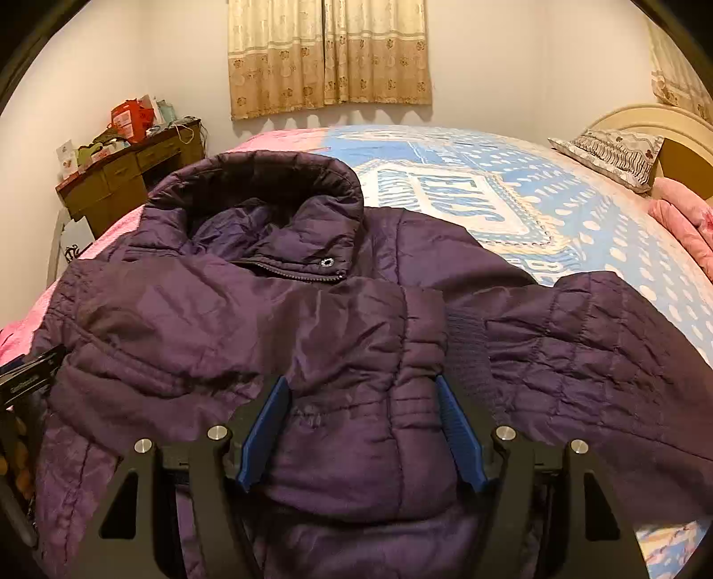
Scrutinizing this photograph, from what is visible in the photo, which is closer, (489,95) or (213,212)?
(213,212)

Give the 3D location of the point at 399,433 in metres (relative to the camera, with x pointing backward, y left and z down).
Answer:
(-0.093, -0.015, 0.048)

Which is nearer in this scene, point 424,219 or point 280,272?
point 280,272

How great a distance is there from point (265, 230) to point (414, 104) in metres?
1.848

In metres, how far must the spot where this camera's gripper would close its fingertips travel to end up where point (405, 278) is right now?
0.071

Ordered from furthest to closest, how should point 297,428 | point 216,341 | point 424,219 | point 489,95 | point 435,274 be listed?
1. point 489,95
2. point 424,219
3. point 435,274
4. point 216,341
5. point 297,428

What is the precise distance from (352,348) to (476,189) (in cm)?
34.3

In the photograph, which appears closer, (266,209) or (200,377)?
(200,377)

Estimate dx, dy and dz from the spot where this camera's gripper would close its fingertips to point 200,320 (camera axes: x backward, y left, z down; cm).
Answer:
(-0.1, 8.7, -2.8)

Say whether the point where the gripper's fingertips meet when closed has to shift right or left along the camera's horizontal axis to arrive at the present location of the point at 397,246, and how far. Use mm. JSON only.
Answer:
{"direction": "right", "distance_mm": 27}

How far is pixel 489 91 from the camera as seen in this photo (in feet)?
4.237

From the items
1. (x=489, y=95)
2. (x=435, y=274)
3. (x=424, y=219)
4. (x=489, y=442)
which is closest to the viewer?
(x=489, y=442)

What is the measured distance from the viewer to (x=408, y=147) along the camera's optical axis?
561 mm

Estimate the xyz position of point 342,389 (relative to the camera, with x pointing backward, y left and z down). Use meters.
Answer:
(-0.107, 0.007, 0.034)

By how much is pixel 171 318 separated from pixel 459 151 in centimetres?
66.6

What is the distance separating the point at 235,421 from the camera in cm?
7.7

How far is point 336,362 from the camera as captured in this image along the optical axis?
0.112 m

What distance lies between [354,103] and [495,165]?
60.49 inches

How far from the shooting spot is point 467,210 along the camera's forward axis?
289 mm

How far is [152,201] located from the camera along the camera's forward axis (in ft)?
0.739

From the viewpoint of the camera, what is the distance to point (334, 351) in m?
0.115

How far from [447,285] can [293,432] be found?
0.385ft

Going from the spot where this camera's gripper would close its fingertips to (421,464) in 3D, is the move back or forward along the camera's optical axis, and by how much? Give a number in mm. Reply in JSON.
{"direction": "back", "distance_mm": 46}

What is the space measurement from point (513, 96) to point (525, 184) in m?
1.758

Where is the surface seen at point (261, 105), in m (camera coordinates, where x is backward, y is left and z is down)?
(-1.439, 0.674, -1.399)

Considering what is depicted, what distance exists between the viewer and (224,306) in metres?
0.137

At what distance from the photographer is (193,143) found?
147.1cm
